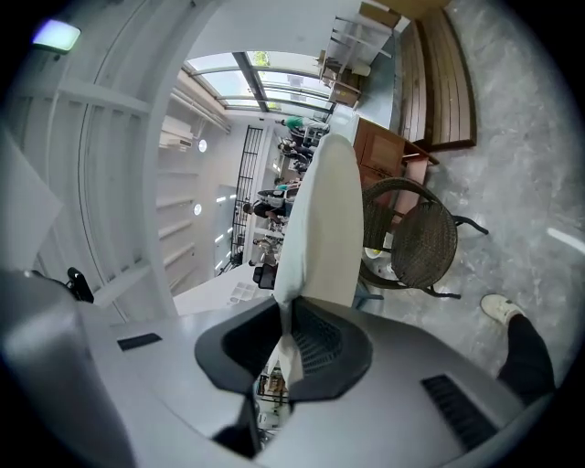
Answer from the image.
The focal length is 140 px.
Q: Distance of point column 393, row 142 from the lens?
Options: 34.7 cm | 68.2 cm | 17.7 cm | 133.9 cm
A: 68.2 cm
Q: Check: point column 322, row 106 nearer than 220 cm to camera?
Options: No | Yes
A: No
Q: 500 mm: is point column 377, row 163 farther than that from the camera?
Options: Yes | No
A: Yes
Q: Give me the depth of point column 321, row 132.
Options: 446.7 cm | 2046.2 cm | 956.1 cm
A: 446.7 cm
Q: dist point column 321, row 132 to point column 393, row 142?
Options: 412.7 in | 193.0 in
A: 193.0 in
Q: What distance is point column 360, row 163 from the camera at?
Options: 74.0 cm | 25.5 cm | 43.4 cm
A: 74.0 cm
